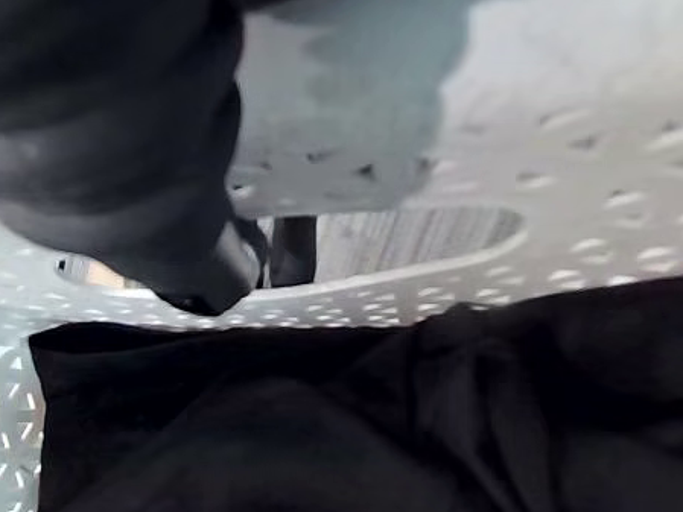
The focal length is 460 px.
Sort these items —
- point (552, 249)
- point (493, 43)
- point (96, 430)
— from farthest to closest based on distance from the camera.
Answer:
point (96, 430)
point (552, 249)
point (493, 43)

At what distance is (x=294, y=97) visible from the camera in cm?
7.2

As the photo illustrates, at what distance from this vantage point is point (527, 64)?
0.217ft

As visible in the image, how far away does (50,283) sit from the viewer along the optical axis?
16.5cm

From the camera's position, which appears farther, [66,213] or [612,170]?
[612,170]

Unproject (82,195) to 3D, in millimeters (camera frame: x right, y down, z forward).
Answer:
(-36, -8, 59)

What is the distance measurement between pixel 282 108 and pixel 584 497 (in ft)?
0.555

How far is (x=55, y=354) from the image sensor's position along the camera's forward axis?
195 millimetres

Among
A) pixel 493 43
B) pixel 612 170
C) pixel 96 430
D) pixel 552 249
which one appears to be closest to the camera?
pixel 493 43

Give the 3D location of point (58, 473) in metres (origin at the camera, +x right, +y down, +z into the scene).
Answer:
(-0.118, 0.091, 0.182)

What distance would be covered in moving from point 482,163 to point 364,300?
0.094m

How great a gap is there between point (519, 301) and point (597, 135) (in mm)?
116

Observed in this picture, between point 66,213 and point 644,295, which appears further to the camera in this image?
point 644,295

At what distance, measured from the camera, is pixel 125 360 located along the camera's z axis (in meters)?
0.186

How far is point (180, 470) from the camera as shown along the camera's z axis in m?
0.165

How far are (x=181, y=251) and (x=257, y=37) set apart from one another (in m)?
0.038

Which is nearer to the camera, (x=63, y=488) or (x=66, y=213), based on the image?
(x=66, y=213)

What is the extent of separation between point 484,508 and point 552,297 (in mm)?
80

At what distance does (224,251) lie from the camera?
9.7 cm

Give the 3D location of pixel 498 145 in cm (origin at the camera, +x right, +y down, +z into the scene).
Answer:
(2.8, -2.0, 8.7)

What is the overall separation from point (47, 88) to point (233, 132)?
0.030 m

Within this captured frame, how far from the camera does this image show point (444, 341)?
0.192 metres

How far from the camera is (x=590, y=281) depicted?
17.8cm
